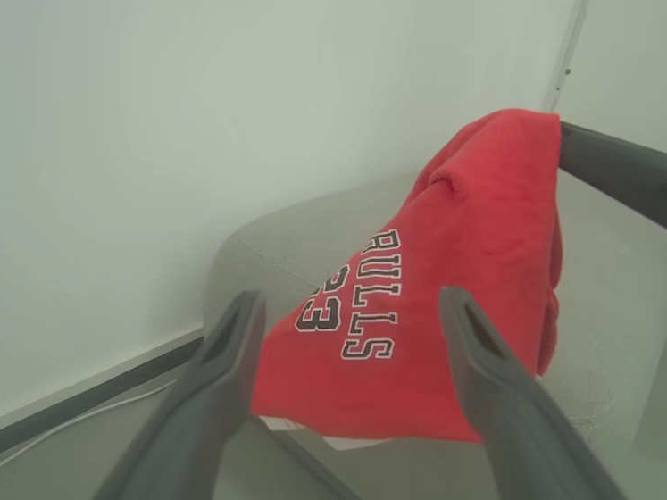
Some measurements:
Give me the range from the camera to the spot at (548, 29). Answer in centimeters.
136.5cm.
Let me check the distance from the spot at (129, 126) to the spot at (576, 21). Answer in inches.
55.2in.
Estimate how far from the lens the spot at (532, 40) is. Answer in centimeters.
134.0cm.
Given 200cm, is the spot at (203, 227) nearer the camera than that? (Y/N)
Y.
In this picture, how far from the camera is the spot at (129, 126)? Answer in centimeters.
61.5cm.
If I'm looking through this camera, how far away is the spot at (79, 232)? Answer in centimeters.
62.5cm.
